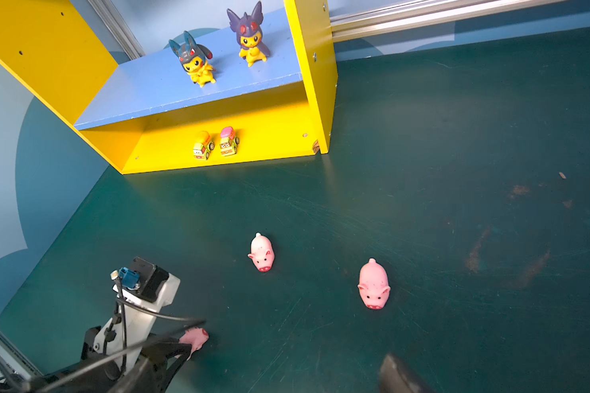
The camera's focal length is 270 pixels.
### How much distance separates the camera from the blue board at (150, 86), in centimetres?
52.1 centimetres.

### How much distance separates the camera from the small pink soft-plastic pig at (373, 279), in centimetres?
30.6 centimetres.

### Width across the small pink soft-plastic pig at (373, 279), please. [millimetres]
34 millimetres.

